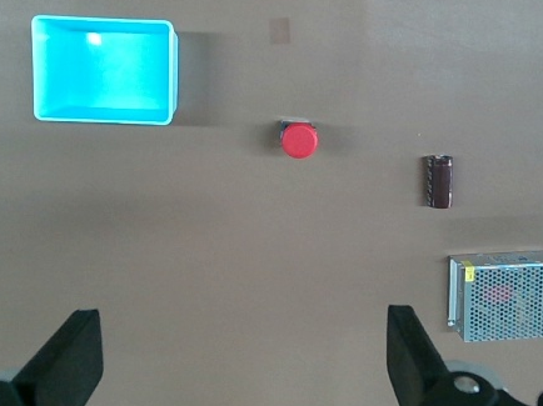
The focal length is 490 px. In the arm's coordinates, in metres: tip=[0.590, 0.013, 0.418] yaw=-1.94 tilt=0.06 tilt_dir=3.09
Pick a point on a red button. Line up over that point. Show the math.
Red button: pixel (300, 136)
Going straight down, the gripper lands at: (262, 135)
Gap right in the picture ≈ 0.042 m
Gap up in the picture ≈ 0.008 m
Picture right, in the arm's axes = (cos(yaw), sin(yaw)) = (cos(-1.94), sin(-1.94)) = (-0.361, -0.933)
Picture up, in the arm's axes = (-sin(yaw), cos(yaw)) = (0.933, -0.361)
Move = gap right × picture right + gap up × picture up = 0.042 × (-0.361, -0.933) + 0.008 × (0.933, -0.361) = (-0.008, -0.042) m
Goal = tip + move = (0.590, 0.013) + (-0.008, -0.042) = (0.582, -0.029) m
Distance to move = √((-0.008)² + (-0.042)²) = 0.043 m
Lined up before moving (within 0.02 m)? 0.043 ≥ 0.02, so no
